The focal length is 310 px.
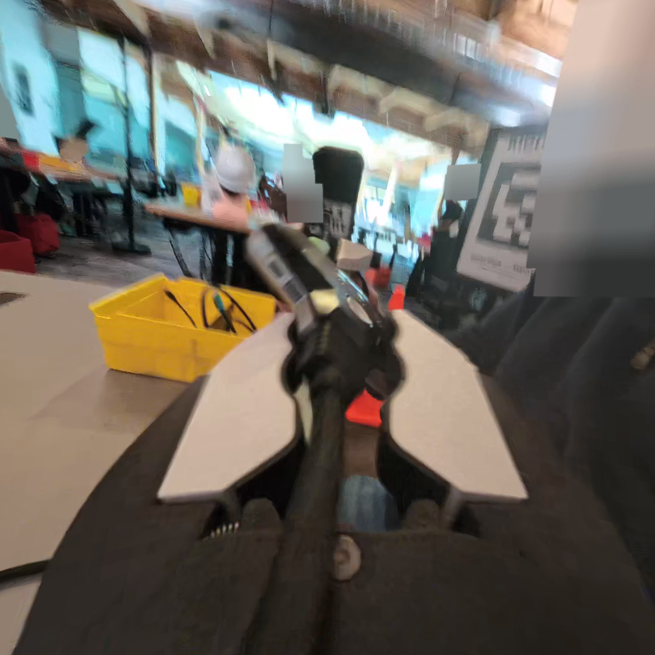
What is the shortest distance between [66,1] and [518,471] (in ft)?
26.32

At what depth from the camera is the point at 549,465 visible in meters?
0.06

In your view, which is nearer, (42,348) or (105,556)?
(105,556)

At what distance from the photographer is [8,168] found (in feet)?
8.64

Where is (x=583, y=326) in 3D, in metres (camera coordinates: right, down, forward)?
(0.259, 0.001, 0.302)

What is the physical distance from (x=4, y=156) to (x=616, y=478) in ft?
10.97

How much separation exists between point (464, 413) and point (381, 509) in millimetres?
380

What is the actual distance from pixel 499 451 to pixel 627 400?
0.862 ft

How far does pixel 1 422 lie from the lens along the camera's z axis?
37.8 centimetres

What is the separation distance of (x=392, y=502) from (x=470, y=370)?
0.37 metres

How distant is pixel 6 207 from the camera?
271.9 cm

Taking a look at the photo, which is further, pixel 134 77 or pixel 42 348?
pixel 134 77

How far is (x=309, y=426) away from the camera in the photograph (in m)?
0.09

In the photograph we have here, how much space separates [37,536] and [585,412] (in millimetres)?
474

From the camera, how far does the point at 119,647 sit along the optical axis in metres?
0.04

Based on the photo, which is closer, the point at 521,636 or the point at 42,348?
the point at 521,636

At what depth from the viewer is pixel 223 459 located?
0.224 feet

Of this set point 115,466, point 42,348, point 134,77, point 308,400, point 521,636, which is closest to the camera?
point 521,636

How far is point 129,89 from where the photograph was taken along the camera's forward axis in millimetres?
5209

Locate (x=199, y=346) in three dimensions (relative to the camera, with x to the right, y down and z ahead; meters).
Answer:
(-0.187, 0.032, 0.478)

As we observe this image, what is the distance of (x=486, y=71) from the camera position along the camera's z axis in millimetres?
3493

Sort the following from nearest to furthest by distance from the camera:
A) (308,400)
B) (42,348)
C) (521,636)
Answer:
(521,636) < (308,400) < (42,348)

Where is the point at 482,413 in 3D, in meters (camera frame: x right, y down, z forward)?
(0.039, 0.022, 0.075)
